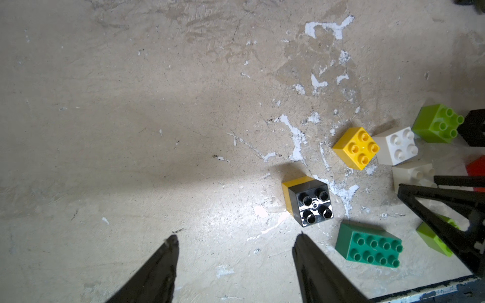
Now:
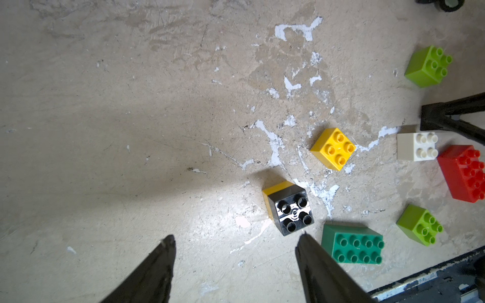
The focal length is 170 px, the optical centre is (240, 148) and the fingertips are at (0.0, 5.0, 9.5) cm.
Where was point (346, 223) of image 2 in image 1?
[364, 224]
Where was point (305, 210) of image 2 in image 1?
[325, 204]
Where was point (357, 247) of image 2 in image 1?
[374, 248]
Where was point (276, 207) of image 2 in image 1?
[298, 199]
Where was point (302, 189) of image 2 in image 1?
[323, 184]
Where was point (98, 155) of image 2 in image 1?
[133, 137]
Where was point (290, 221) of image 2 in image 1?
[310, 213]
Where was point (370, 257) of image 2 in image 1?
[387, 259]
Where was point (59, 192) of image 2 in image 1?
[98, 167]
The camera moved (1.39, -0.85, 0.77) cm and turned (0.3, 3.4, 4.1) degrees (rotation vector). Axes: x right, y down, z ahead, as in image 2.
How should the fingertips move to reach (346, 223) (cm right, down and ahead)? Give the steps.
Same point in image 1: (364, 224)
Lens distortion: small
Corrected for the turn = (364, 224) rotated by (-0.3, -3.4, -4.1) degrees = (354, 214)
Parallax in y = 214 − 223 = -9 px, too small to triangulate
Estimated depth ≈ 21.0 cm
Right of the camera ≈ 13.1 cm
Down from the camera ≈ 8.7 cm
From the fingertips = (right, down, depth) − fingertips = (13.1, 8.7, 21.0) − (0.0, 5.0, 9.5) = (13.1, 3.7, 11.5) cm
Between the fingers? no
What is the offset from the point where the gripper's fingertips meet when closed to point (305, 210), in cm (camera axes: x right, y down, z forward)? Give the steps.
Same point in image 1: (325, 204)
Lens distortion: small
Corrected for the turn = (325, 204) rotated by (-0.3, -3.4, -4.1) degrees = (317, 198)
Parallax in x = 317 − 305 = 12 px
Pixels from centre = 317 − 240 = 77 px
Depth = (focal length × move right − pixels from centre × move ahead) / parallax = (170 × 1.39 − 77 × 0.77) / 12 = (236.3 − 59.29) / 12 = 177.01 / 12 = 14.8 cm
Right of the camera ≈ 5.6 cm
Down from the camera ≈ 5.1 cm
From the fingertips = (right, down, depth) − fingertips = (5.6, 5.1, 14.8) − (0.0, 5.0, 9.5) = (5.6, 0.1, 5.3) cm
Between the fingers? no
